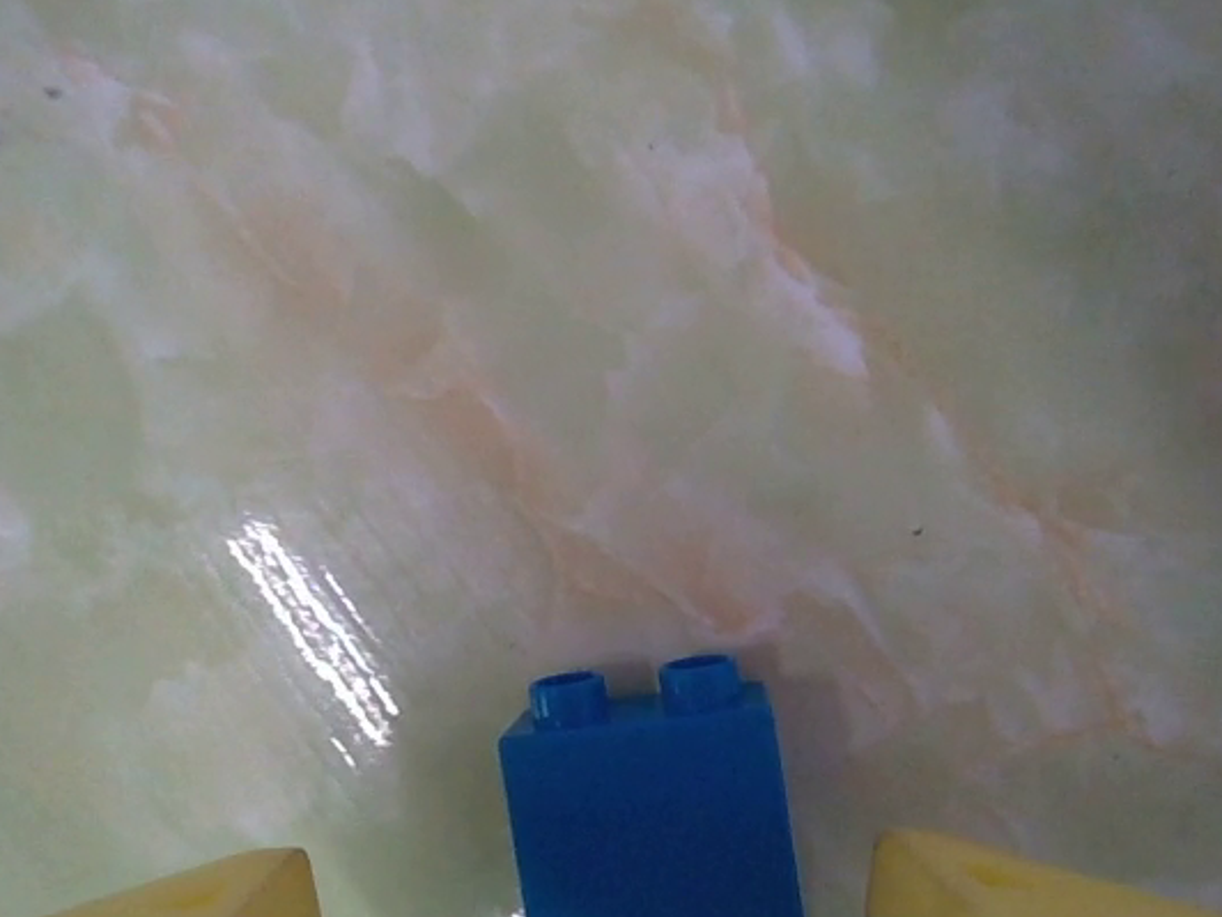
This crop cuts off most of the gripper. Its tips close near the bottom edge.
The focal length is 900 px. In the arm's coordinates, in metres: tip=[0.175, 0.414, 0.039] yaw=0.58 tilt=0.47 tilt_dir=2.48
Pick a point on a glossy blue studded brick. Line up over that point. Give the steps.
Glossy blue studded brick: pixel (651, 833)
Going straight down, the gripper lands at: (602, 851)
Error right in the image ≈ 0.006 m
Error up in the image ≈ 0.001 m
Image right, in the arm's axes = (cos(yaw), sin(yaw)) = (cos(0.58), sin(0.58)) = (0.836, 0.548)
Image up, in the arm's axes = (-sin(yaw), cos(yaw)) = (-0.548, 0.836)
Move = error right × image right + error up × image up = 0.006 × (0.836, 0.548) + 0.001 × (-0.548, 0.836) = (0.004, 0.004) m
New position = tip + move = (0.175, 0.414) + (0.004, 0.004) = (0.179, 0.418) m
Distance to move = √(0.004² + 0.004²) = 0.006 m
Lined up before the move (within 0.02 m)? 0.006 < 0.02, so yes
